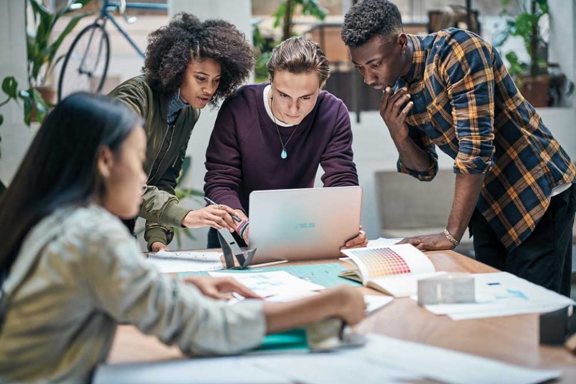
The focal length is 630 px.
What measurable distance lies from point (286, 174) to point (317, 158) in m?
0.13

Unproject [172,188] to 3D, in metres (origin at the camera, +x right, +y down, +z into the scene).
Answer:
(-0.43, -0.01, 2.34)

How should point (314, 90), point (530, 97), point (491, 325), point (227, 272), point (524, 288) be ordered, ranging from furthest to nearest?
point (530, 97) → point (314, 90) → point (227, 272) → point (524, 288) → point (491, 325)

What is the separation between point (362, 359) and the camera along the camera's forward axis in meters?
1.01

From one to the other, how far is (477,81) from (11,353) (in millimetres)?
1419

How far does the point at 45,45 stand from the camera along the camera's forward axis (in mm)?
3531

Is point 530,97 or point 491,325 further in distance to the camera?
point 530,97

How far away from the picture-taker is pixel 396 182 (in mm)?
4012

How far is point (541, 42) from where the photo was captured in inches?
168

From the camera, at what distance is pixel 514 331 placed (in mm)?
1174

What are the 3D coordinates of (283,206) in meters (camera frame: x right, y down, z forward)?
(-0.01, 0.04, 1.76)

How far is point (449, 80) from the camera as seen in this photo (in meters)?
1.86

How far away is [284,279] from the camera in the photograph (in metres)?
1.61

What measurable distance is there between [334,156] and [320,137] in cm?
9

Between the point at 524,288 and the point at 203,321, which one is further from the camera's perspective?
the point at 524,288

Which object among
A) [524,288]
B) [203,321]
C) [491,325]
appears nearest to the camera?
[203,321]

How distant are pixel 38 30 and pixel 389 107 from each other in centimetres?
233

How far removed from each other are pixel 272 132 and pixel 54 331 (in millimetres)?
1434

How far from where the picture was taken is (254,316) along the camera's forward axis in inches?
39.8

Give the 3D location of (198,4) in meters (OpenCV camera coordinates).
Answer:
(-0.49, -1.03, 3.48)

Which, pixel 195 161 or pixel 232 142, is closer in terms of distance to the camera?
pixel 232 142

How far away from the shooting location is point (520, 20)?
409cm

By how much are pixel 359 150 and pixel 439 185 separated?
602 millimetres
